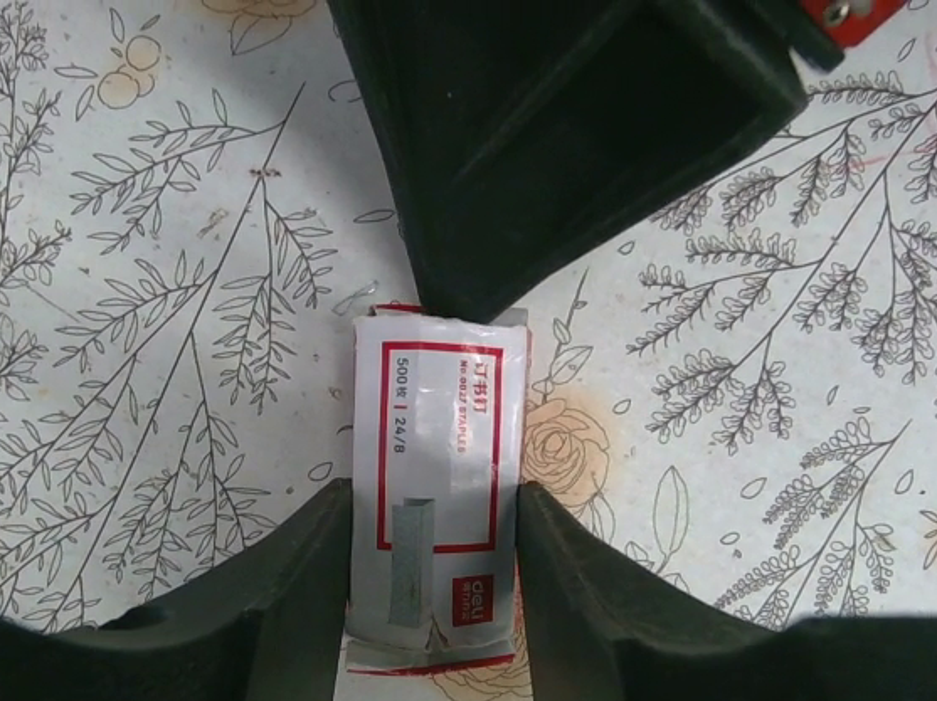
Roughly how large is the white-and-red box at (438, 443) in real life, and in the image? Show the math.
Actual span: about 7.0 cm
Opposite edges: (431, 667), (442, 319)
Apparent span = sqrt((442 - 431)^2 + (667 - 319)^2) = 348 px
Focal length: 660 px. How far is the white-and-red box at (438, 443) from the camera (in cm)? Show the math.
Distance = focal length * actual span / apparent span = 660 * 7.0 / 348 = 13.3 cm
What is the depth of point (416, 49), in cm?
9.7
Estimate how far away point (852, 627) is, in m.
0.034
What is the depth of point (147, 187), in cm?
15.1
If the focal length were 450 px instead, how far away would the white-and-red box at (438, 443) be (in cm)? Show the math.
Distance = focal length * actual span / apparent span = 450 * 7.0 / 348 = 9.1 cm
